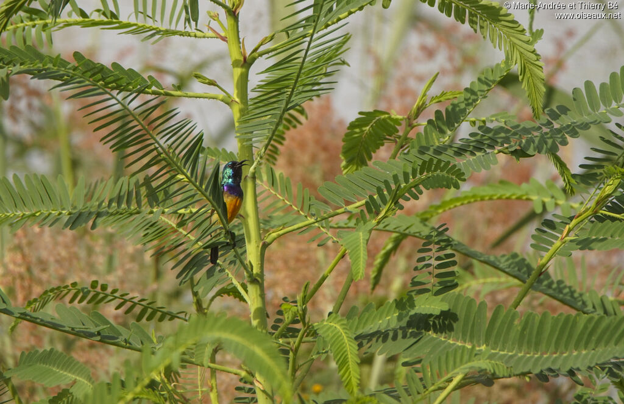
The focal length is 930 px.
Q1. Depth of the small bird @ <230, 195> from the viewer in m?
A1. 0.854 m.

